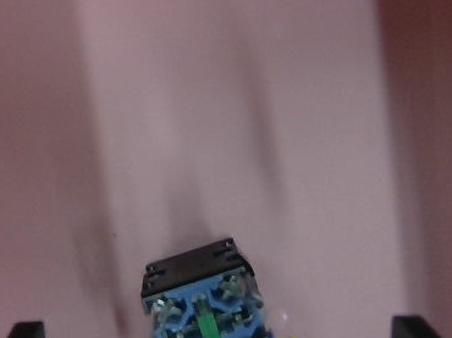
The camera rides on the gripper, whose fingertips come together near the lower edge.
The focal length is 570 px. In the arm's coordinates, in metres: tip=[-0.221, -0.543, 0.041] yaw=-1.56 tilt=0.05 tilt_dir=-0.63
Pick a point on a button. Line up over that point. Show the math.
Button: pixel (207, 321)
Spot straight below the gripper: (210, 312)
Error right in the image ≈ -0.002 m
Error up in the image ≈ -0.003 m
Image right, in the arm's axes = (cos(yaw), sin(yaw)) = (cos(-1.56), sin(-1.56)) = (0.011, -1.000)
Image up, in the arm's axes = (-sin(yaw), cos(yaw)) = (1.000, 0.011)
Move = error right × image right + error up × image up = -0.002 × (0.011, -1.000) + (-0.003) × (1.000, 0.011) = (-0.003, 0.002) m
New position = tip + move = (-0.221, -0.543) + (-0.003, 0.002) = (-0.224, -0.541) m
Distance to move = √((-0.003)² + 0.002²) = 0.004 m
Already lined up (within 0.02 m)? 0.004 < 0.02, so yes
